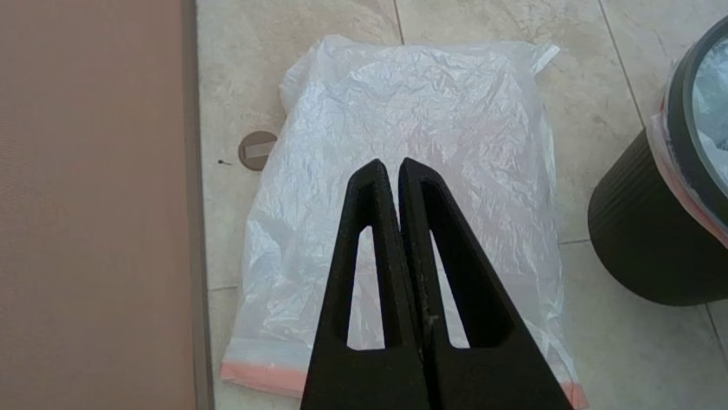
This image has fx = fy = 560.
Q1. In this picture, how far from the camera is the point at column 702, row 359? In cm, please.
A1. around 68.0 cm

Q2. camera to the point at column 668, row 298 distance pls
In cm, please.
A2. around 66.5 cm

Q3. What is the distance between the camera and the point at column 443, row 61? In cm, please.
A3. around 69.0 cm

Q4. Is the point at column 298, row 268 in excess of 44 cm from the lens?
A4. yes

Q5. Between the point at column 419, row 116 and the point at column 228, row 365, which is nearer the lens?
A5. the point at column 228, row 365

Q6. please estimate depth for the point at column 529, row 33
In cm, please.
A6. around 83.2 cm

Q7. Judging from the image, how far is the point at column 443, row 61 from the point at column 529, row 33? In cm, please.
A7. around 21.8 cm

Q8. How far off is the point at column 702, row 359 from the point at column 419, row 116? In cm, please.
A8. around 44.4 cm

